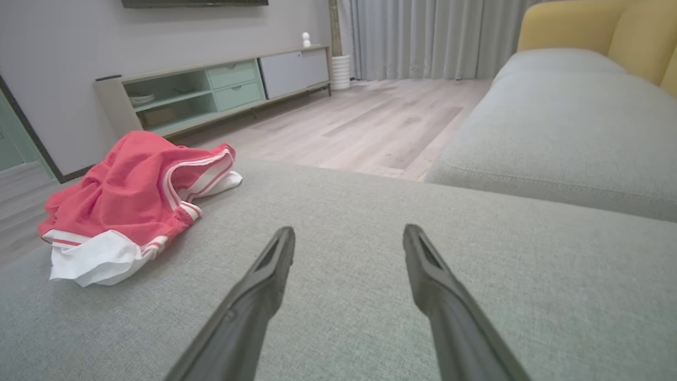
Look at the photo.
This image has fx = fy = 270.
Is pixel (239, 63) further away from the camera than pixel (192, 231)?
yes
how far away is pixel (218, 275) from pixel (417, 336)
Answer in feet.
0.6 feet
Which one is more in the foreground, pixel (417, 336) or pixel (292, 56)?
pixel (417, 336)
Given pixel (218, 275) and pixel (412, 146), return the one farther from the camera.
pixel (412, 146)
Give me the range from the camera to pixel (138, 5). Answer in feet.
5.8 feet
